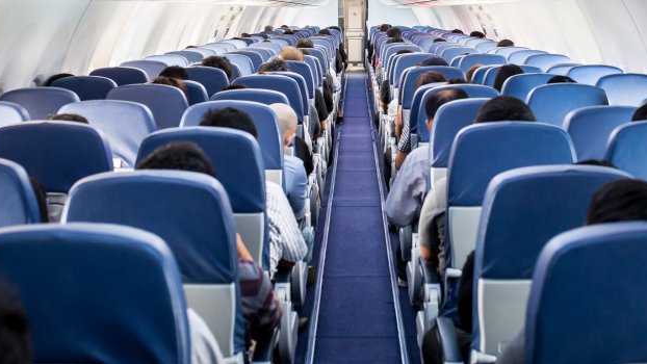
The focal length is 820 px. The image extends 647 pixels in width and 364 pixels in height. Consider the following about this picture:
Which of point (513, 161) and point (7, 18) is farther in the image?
point (7, 18)

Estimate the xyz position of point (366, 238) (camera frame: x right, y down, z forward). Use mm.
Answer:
(412, 537, 7786)

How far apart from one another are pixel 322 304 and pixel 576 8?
9790 mm

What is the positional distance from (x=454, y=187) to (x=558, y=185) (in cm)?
110

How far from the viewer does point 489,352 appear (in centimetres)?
317

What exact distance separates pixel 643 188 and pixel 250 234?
85.0 inches

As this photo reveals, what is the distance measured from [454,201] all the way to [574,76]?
5.15 metres

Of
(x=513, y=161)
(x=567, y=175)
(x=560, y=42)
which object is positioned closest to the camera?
(x=567, y=175)

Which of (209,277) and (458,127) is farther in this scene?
(458,127)

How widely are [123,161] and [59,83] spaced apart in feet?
9.50

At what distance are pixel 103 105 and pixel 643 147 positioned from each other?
352cm

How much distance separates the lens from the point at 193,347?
234cm

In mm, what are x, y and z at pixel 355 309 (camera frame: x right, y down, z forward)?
(236, 935, 6055)

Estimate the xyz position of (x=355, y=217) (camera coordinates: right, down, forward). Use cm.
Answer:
(33, 37, 851)

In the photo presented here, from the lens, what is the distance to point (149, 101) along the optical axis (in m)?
6.71

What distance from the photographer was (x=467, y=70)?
33.2 ft

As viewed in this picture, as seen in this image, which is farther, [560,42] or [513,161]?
[560,42]

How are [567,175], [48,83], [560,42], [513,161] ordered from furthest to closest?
1. [560,42]
2. [48,83]
3. [513,161]
4. [567,175]

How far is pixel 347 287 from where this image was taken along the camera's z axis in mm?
6502

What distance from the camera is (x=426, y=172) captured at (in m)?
5.21

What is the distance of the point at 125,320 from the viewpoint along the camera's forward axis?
2.03m

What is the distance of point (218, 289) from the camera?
2.99m

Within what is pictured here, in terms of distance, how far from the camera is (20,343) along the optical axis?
4.46 ft
